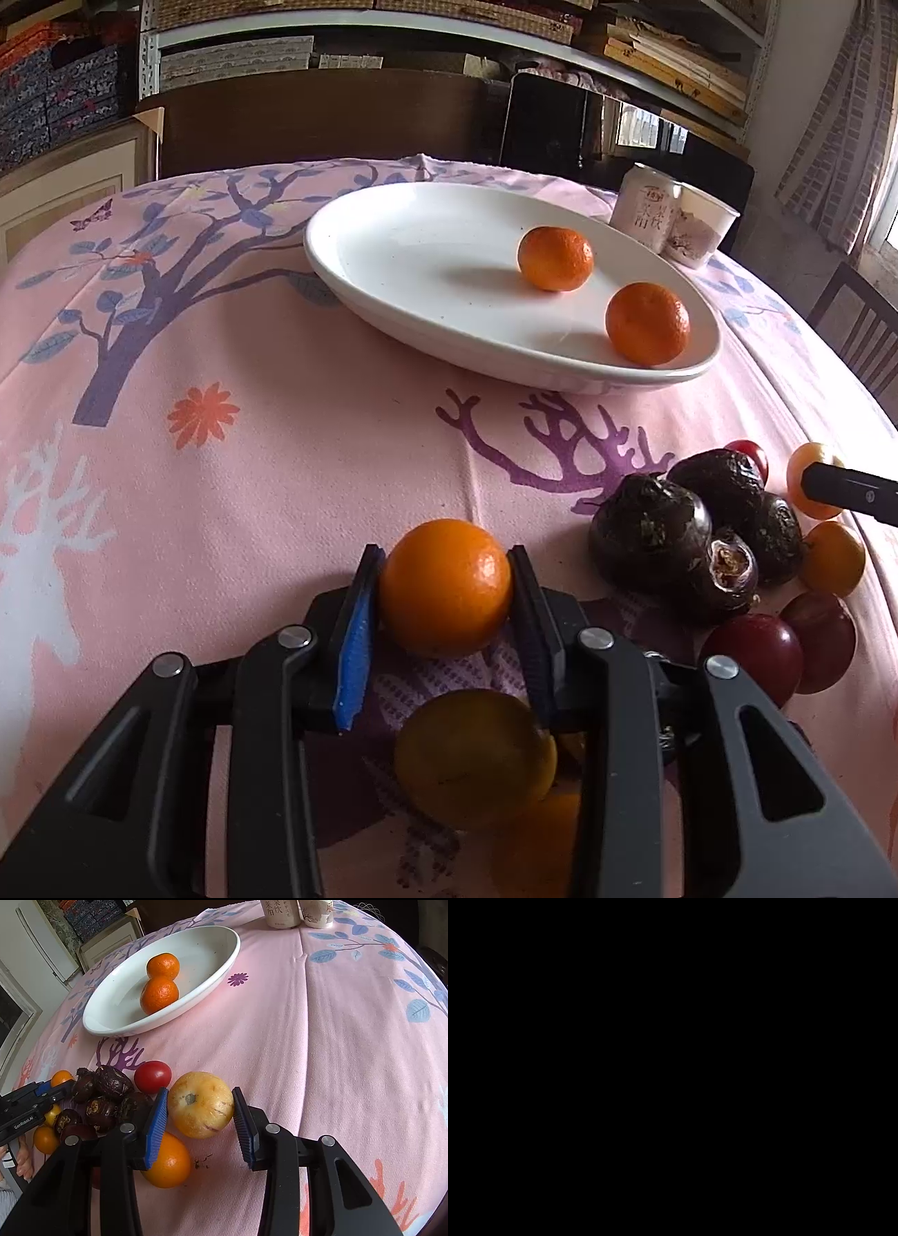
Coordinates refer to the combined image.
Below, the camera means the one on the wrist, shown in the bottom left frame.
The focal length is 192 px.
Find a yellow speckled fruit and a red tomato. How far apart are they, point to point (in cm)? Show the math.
Yellow speckled fruit: pixel (200, 1104), depth ≈ 10.2 cm
Red tomato: pixel (152, 1076), depth ≈ 14.9 cm
Gap in the image plane ≈ 3.9 cm
Depth gap = 14.9 - 10.2 = 4.7 cm
Straight-line distance = √(gap in the image plane² + depth gap²) = √(3.9² + 4.7²) = 6.1 cm
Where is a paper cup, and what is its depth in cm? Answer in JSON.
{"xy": [314, 902], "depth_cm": 18.9}
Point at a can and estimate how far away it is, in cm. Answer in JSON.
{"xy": [277, 902], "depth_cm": 22.4}
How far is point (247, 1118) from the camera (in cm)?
8.5
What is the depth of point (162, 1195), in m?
0.10
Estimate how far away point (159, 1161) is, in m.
0.09
